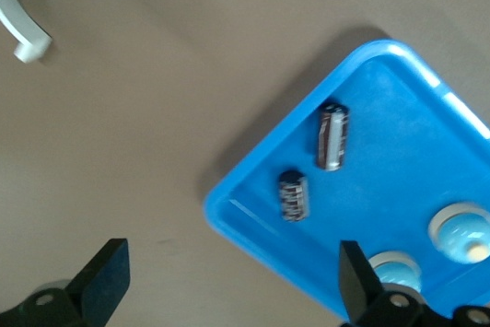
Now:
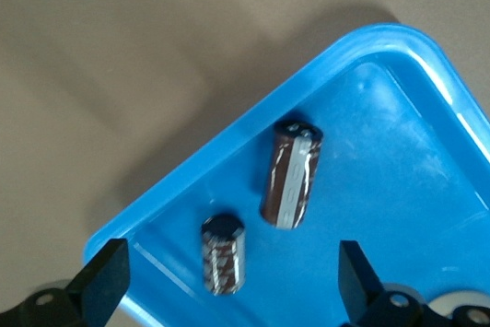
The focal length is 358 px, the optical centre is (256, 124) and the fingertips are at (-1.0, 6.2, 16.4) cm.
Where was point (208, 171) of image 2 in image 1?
[277, 145]
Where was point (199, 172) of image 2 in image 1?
[271, 147]
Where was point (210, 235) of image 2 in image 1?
[284, 182]
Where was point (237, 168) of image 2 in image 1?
[296, 139]
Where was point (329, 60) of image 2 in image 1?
[347, 65]
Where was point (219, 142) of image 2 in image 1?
[282, 126]
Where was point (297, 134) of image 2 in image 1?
[333, 110]
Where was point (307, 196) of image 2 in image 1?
[343, 148]
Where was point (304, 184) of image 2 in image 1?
[340, 141]
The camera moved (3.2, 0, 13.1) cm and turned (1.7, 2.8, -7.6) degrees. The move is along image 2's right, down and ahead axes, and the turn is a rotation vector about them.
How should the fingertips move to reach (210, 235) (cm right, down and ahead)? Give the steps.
Same point in image 1: (284, 182)
Lens distortion: small
With the camera's turn undone = (284, 182) rotated by (-1.7, -2.8, 7.6) degrees = (258, 195)
Parallax in x = 258 - 210 = 48 px
Pixels from centre = 258 - 256 = 2 px
Depth = (focal length * move right - pixels from centre * move ahead) / parallax = (358 * 3.2 - 2 * 13.1) / 48 = (1145.6 - 26.2) / 48 = 1119.4 / 48 = 23.3 cm
Right of the camera = (x - centre x) * depth / focal length = (210 - 256) * 23.3 / 358 = -3.0 cm
Down from the camera = (y - centre y) * depth / focal length = (235 - 124) * 23.3 / 358 = 7.2 cm
From the fingertips = (right, down, depth) - fingertips = (-3.0, 7.2, 23.3) - (-1.0, 6.2, 16.4) = (-2.0, 1.0, 6.9) cm
Would closing now pinch that exact spot? no
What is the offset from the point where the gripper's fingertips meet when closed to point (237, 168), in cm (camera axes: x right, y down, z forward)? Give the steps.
Same point in image 1: (296, 139)
Lens distortion: small
With the camera's turn undone = (296, 139) rotated by (-1.7, -2.8, 7.6) degrees = (275, 154)
Parallax in x = 275 - 237 = 38 px
Pixels from centre = 275 - 256 = 19 px
Depth = (focal length * move right - pixels from centre * move ahead) / parallax = (358 * 3.2 - 19 * 13.1) / 38 = (1145.6 - 248.9) / 38 = 896.7 / 38 = 23.6 cm
Right of the camera = (x - centre x) * depth / focal length = (237 - 256) * 23.6 / 358 = -1.3 cm
Down from the camera = (y - centre y) * depth / focal length = (168 - 124) * 23.6 / 358 = 2.9 cm
From the fingertips = (right, down, depth) - fingertips = (-1.3, 2.9, 23.6) - (-1.0, 6.2, 16.4) = (-0.3, -3.3, 7.2) cm
Would closing now pinch that exact spot? no
